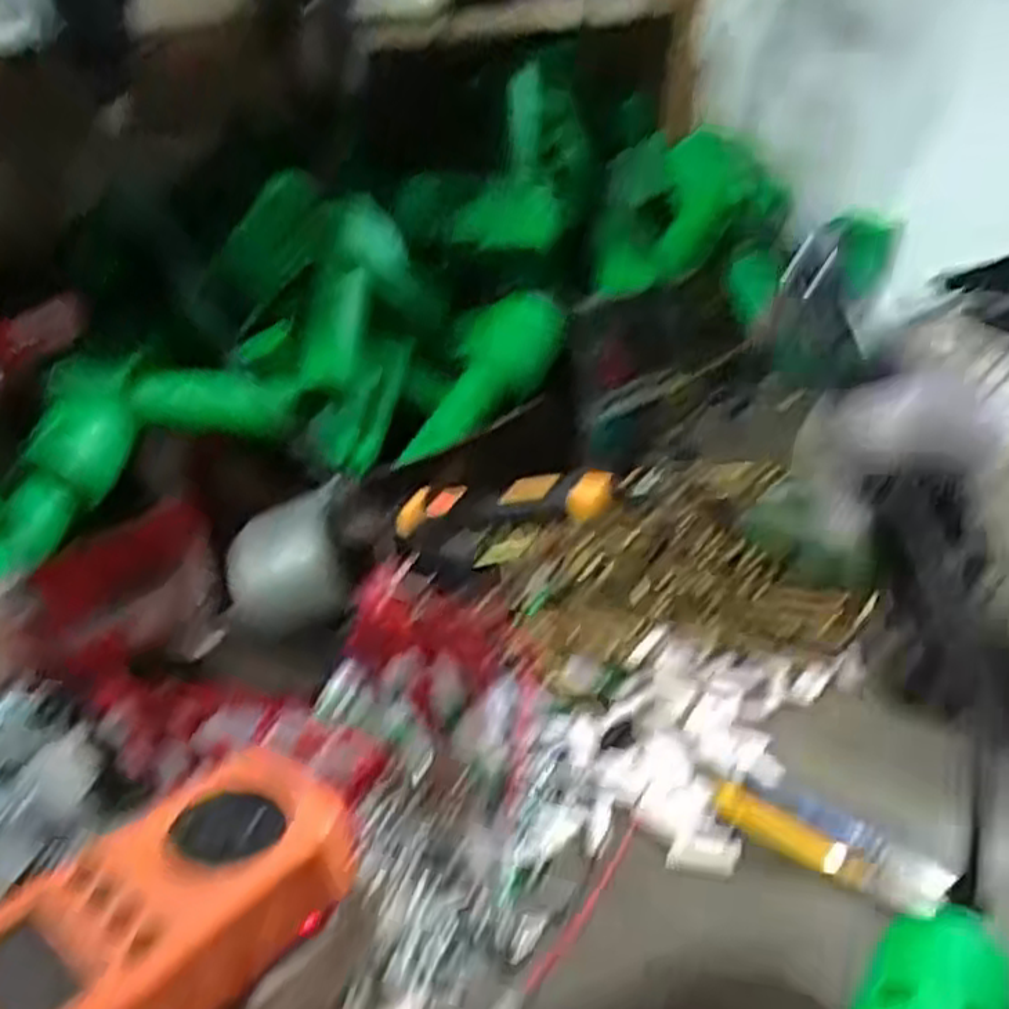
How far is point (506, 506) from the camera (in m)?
0.448
